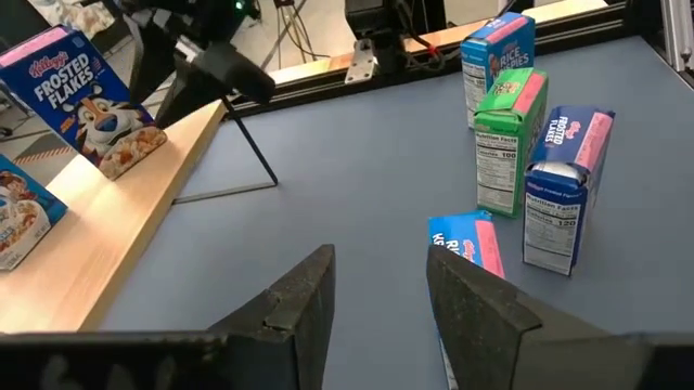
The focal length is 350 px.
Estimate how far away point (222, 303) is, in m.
0.391
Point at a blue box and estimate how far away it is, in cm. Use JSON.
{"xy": [56, 72], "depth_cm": 29.3}
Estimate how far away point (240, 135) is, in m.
0.647
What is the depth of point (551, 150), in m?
0.231
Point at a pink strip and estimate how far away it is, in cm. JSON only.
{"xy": [601, 122], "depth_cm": 23.6}
